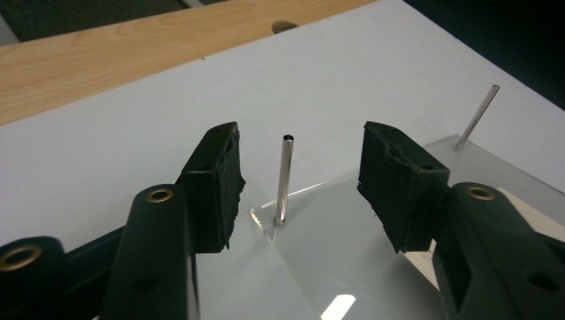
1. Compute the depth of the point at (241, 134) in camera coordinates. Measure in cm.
23.6 cm.
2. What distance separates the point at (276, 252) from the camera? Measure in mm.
188 mm.
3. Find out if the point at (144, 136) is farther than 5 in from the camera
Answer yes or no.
Yes.
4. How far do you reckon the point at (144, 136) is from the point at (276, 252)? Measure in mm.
125 mm.
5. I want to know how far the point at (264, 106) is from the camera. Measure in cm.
26.2 cm.
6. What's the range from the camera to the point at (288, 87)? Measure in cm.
28.6 cm.
